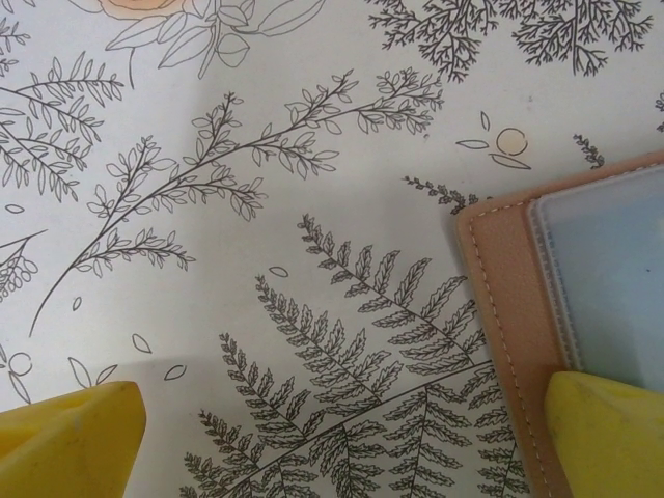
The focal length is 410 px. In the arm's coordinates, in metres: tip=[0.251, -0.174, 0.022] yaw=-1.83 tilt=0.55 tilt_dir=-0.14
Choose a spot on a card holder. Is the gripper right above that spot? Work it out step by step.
Card holder: pixel (496, 236)
Where the gripper would land: (345, 387)
Offset right in the image ≈ 0.038 m
Offset up in the image ≈ 0.038 m
Image right, in the arm's axes = (cos(yaw), sin(yaw)) = (cos(-1.83), sin(-1.83)) = (-0.256, -0.967)
Image up, in the arm's axes = (-sin(yaw), cos(yaw)) = (0.967, -0.256)
Move = offset right × image right + offset up × image up = 0.038 × (-0.256, -0.967) + 0.038 × (0.967, -0.256) = (0.027, -0.046) m
New position = tip + move = (0.251, -0.174) + (0.027, -0.046) = (0.278, -0.220) m
Distance to move = √(0.027² + (-0.046)²) = 0.053 m
Lined up (within 0.02 m)? 0.053 ≥ 0.02, so no
